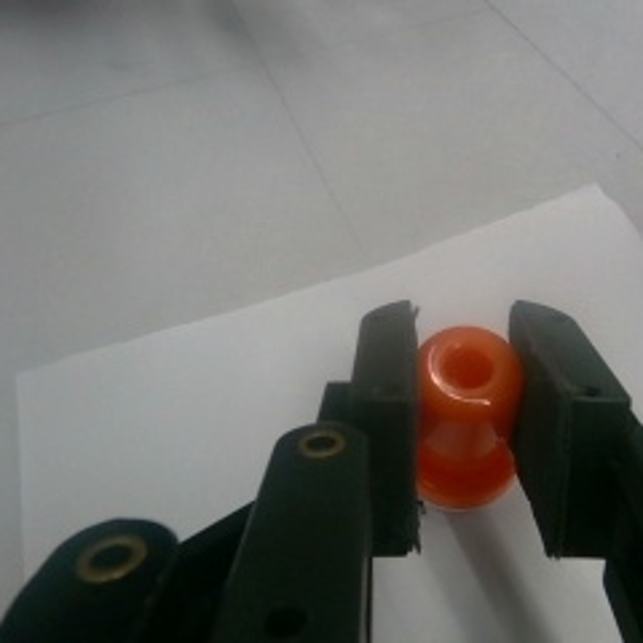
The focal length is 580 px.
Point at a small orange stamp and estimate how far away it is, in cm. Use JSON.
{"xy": [467, 408], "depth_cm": 9.0}
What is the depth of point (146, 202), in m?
0.164
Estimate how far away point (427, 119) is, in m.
0.184
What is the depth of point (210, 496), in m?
0.114
